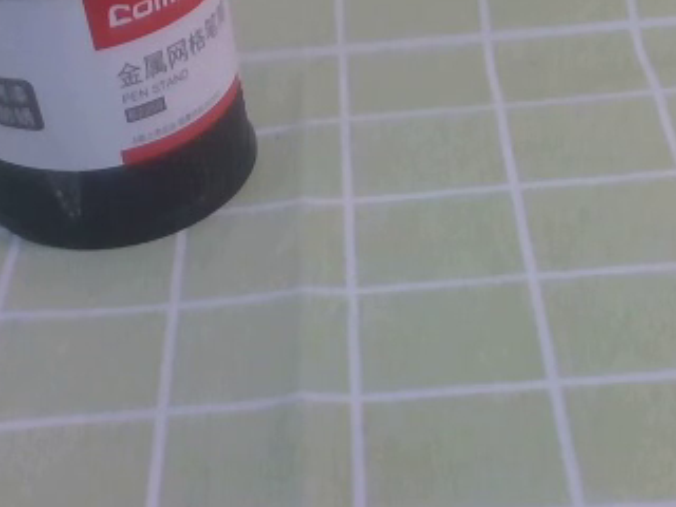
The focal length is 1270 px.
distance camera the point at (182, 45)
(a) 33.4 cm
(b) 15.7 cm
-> a
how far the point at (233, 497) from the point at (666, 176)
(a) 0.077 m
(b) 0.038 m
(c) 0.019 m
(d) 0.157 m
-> d
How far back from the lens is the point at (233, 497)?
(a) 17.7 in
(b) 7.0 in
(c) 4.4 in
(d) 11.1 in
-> d
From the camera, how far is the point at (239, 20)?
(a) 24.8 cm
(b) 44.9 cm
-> b
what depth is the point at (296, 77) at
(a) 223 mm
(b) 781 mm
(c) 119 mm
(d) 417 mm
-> d
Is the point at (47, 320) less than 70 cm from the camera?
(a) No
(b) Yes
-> b
